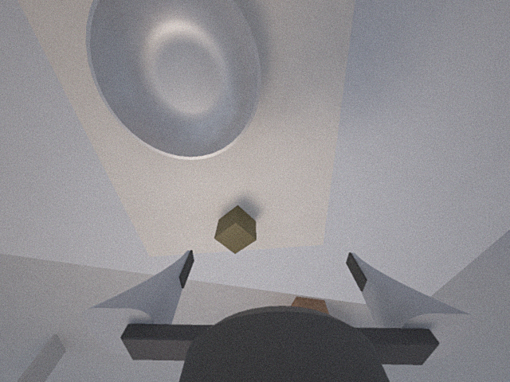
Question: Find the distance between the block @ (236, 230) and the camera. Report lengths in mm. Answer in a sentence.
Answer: It's about 235 mm away.

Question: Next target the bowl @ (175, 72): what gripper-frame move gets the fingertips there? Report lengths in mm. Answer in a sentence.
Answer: That's 87 mm to the left, 117 mm up and 117 mm forward.

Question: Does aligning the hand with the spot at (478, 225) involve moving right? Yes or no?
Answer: yes

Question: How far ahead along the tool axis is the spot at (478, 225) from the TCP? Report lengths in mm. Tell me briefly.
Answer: 144 mm or so.

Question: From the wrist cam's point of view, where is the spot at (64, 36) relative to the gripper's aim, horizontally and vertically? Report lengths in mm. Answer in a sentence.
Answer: Slide 182 mm to the left and 144 mm up.

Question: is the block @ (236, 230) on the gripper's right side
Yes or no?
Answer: no

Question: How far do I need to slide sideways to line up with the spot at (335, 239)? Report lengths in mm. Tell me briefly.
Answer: Roughly 114 mm to the right for the spot at (335, 239).

